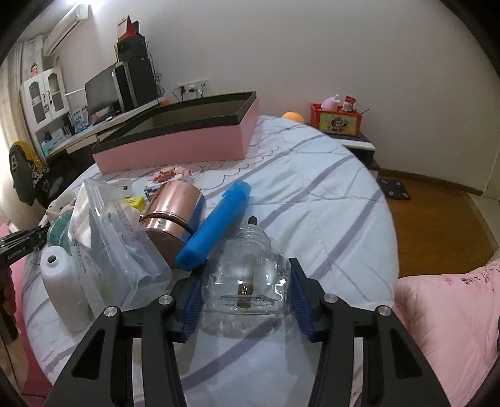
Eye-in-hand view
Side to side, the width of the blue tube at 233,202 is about 1.4 cm.
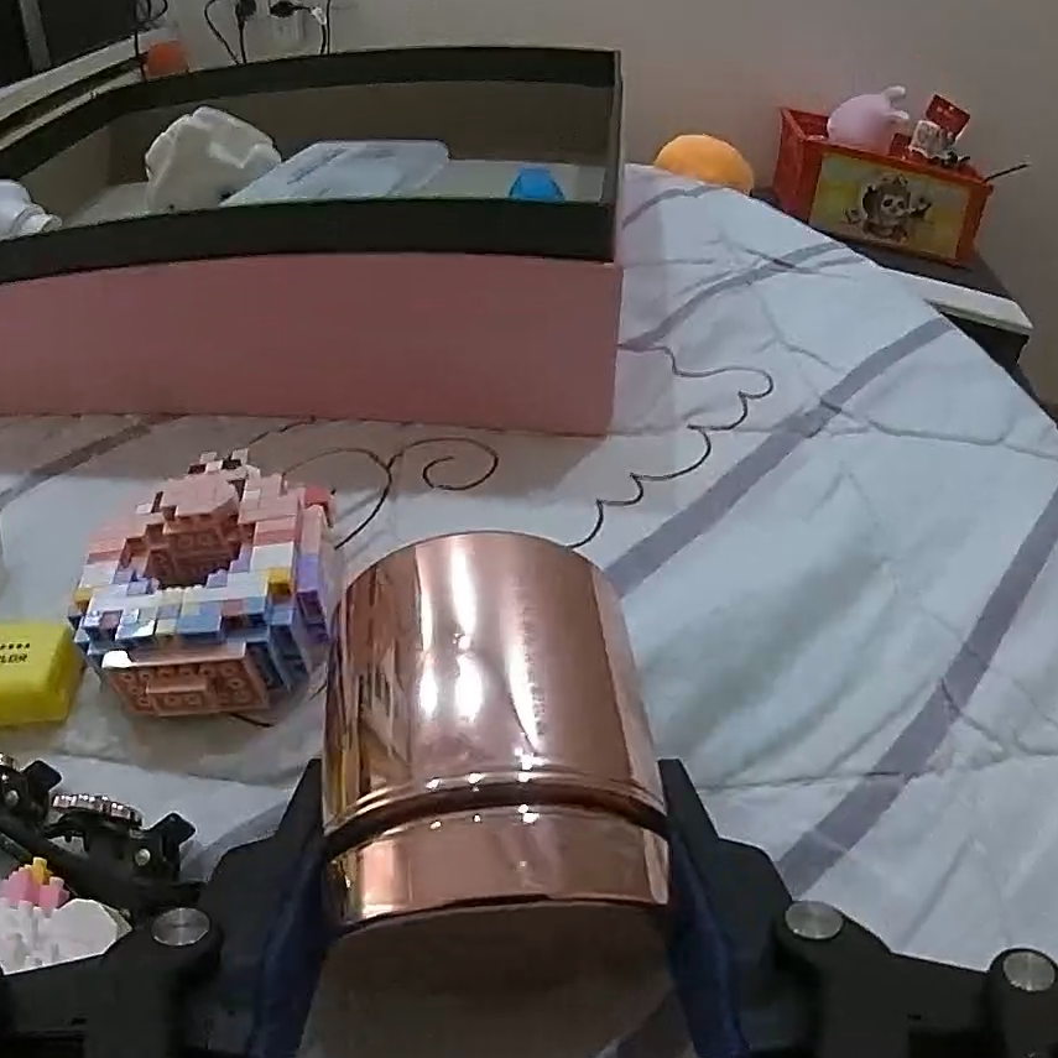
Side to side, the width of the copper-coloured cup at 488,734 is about 4.2 cm.
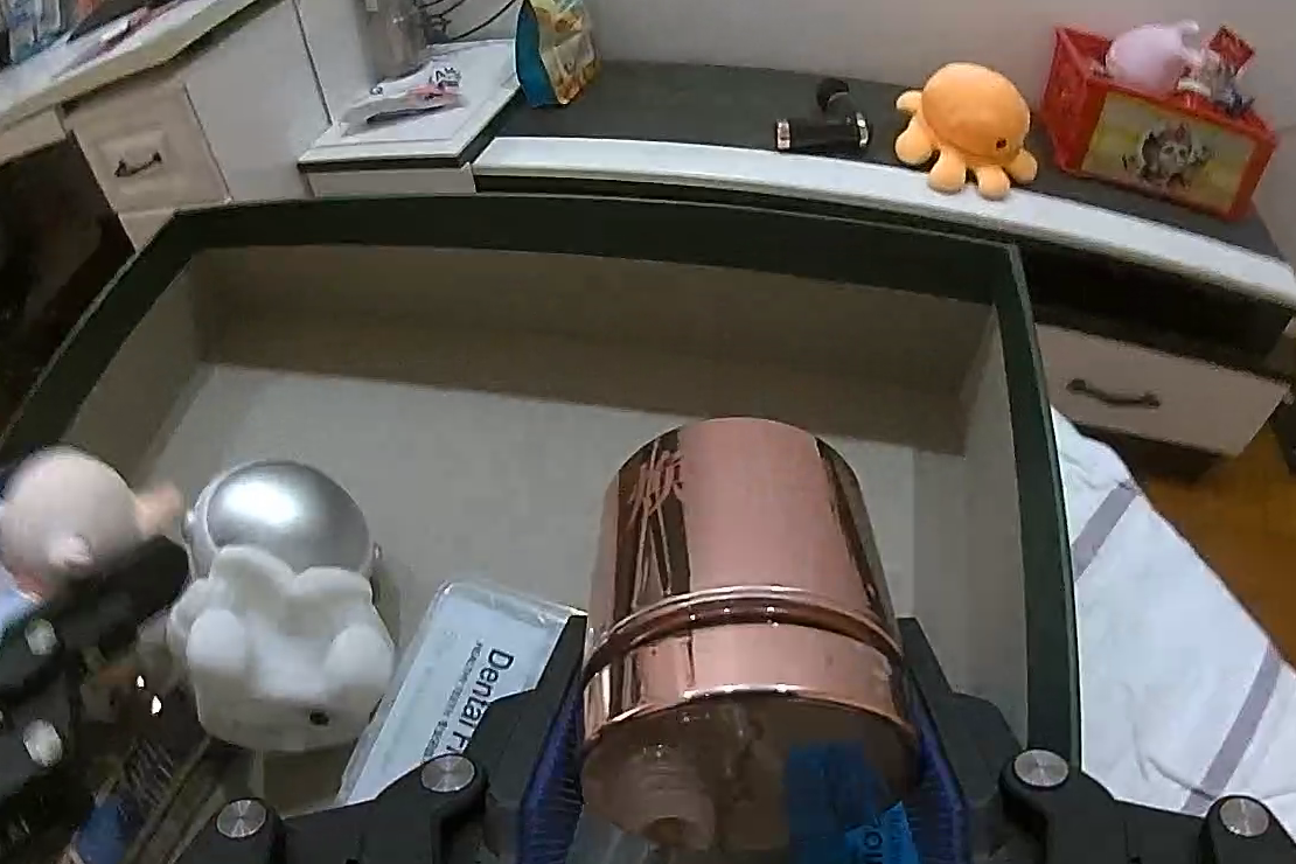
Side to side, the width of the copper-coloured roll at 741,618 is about 4.2 cm.
